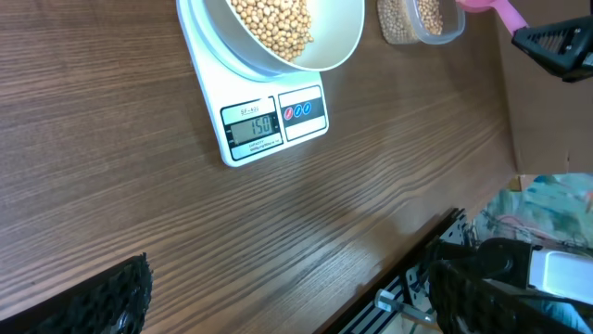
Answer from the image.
- Along the gripper's forward direction, how far do the fingertips have left to the display? In cm, please. No need to be exact. Just the number.
= 23
- Along the gripper's forward direction, how far do the fingertips have left to the white bowl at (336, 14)? In cm, please. No need to be exact. Just the number.
= 29
- Along the gripper's forward direction, how far do the fingertips have left to the scale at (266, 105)? In cm, please. No need to be exact. Just the number.
= 25
- Compute the x-y correction (end-effector frame, no approach) needed to point the gripper at the white bowl. In cm, please. No need to be exact.
= 4 right, 8 up
- Is the scale left or right of the robot hand?
= left
